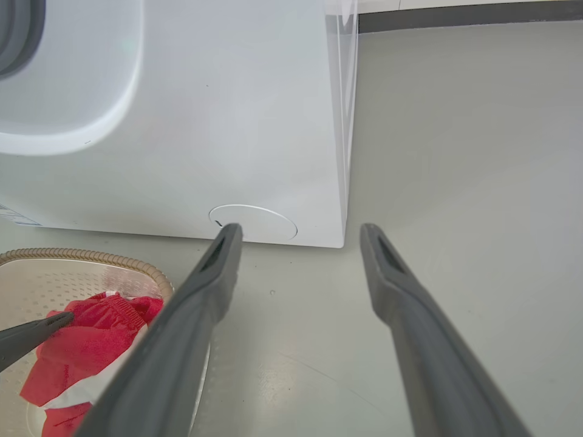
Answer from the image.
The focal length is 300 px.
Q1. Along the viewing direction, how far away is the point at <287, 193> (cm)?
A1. Looks like 31.2 cm.

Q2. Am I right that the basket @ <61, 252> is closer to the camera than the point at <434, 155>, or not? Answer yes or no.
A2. Yes

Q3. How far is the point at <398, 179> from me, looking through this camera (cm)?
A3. Maybe 49.0 cm.

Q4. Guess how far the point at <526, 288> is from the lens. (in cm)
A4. Roughly 37.3 cm.

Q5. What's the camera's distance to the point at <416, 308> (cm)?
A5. Depth: 7.8 cm.

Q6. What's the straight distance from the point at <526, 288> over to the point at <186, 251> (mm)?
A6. Just about 484 mm.

